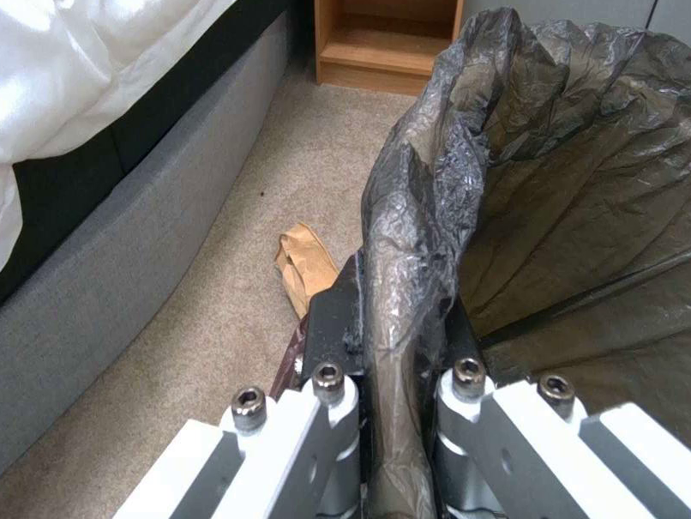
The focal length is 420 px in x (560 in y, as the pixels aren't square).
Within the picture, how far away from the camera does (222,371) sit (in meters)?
0.681

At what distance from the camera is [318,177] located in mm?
996

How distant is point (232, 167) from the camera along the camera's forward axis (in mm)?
944

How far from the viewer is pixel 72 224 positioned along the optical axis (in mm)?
566

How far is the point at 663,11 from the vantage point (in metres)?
1.169

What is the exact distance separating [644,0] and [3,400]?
1591mm

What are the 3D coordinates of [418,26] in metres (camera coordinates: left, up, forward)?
(-0.246, 0.587, 1.385)

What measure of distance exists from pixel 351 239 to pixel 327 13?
0.656 metres

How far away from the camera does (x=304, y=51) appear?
1389mm

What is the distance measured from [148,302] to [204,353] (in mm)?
120

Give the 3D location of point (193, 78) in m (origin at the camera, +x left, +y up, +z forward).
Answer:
(0.283, 0.252, 0.766)

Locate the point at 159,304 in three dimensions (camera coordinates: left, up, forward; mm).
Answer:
(332, -60, 744)

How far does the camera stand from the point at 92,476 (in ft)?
1.891

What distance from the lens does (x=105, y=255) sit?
1.998 feet

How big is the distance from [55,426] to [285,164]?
24.25 inches

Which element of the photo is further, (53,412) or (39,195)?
(53,412)

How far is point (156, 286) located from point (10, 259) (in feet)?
0.818

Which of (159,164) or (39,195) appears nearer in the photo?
(39,195)

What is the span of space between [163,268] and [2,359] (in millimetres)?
255

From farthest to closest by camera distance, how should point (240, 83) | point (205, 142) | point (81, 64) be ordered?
point (240, 83)
point (205, 142)
point (81, 64)

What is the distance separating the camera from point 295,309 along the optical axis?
0.736m

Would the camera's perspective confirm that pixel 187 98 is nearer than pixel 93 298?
No

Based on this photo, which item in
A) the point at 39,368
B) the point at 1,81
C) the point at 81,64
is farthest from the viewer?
the point at 39,368
